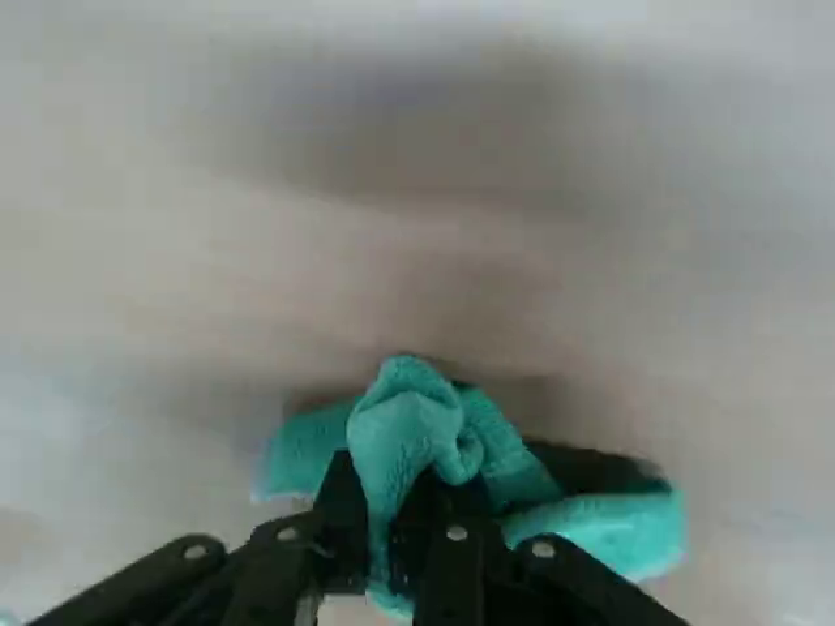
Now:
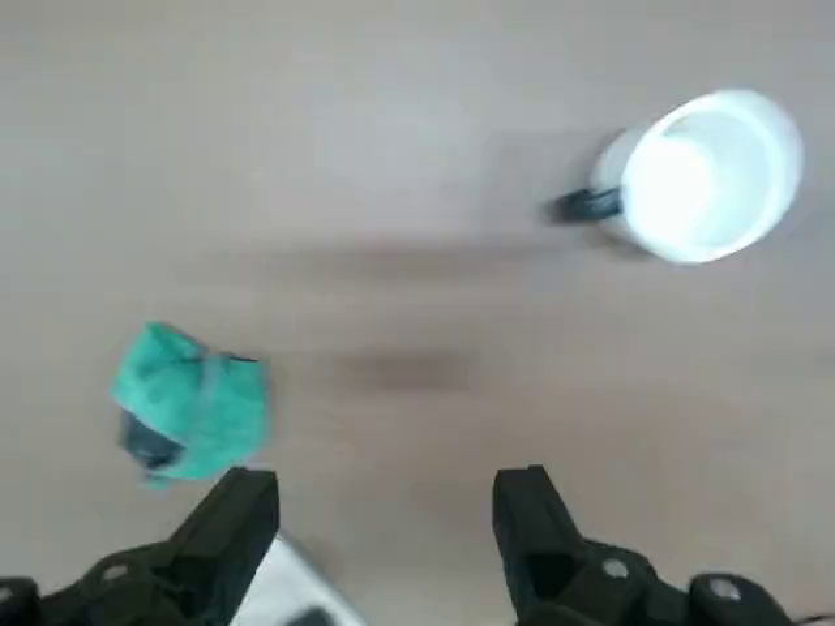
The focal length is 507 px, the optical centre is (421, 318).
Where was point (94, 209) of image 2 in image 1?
out of view
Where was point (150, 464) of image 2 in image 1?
out of view
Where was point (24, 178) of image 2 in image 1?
out of view
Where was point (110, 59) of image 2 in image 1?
out of view
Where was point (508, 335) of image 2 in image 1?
[253, 133]
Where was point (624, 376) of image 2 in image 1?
[568, 327]
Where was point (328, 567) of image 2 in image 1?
out of view
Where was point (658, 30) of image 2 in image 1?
out of view
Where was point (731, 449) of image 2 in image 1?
[763, 537]
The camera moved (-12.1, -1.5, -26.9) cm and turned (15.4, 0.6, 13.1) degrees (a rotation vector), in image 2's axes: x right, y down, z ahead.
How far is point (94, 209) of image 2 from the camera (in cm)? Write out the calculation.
In image 1: out of view, so can't triangulate
Estimated depth ≈ 38.1 cm
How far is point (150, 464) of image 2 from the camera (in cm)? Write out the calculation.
In image 1: out of view, so can't triangulate
Estimated depth ≈ 42.5 cm
